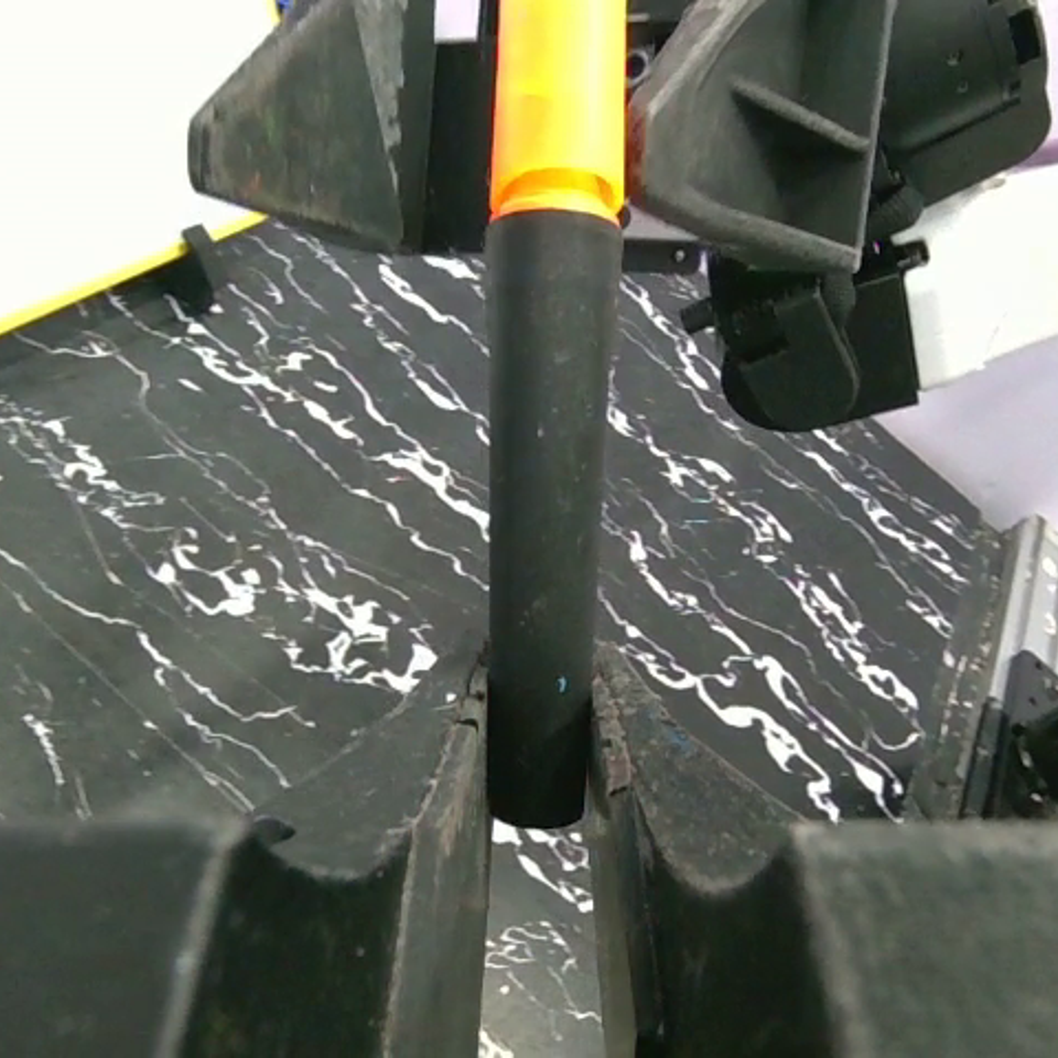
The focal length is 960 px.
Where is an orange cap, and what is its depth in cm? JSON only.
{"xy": [560, 104], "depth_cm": 11.2}
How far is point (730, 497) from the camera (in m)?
0.61
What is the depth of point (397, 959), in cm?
5.2
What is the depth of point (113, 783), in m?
0.32
